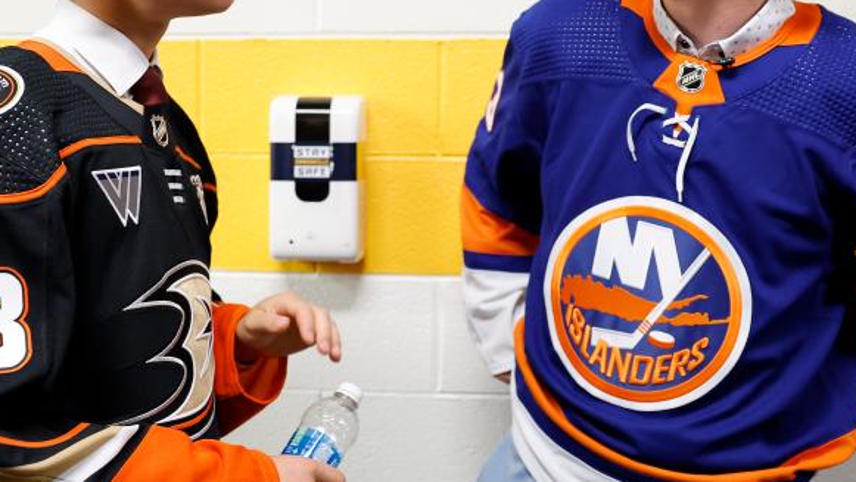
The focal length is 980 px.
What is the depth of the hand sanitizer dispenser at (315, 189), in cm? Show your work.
Edge pixels: (316, 96), (315, 263)
Actual size ~ 29.4 cm
Size in pixels = sqrt((316 - 315)**2 + (263 - 96)**2) = 167 px
Distance from the camera = focal length * actual size / size in pixels = 980 * 29.4 / 167 = 172.5 cm
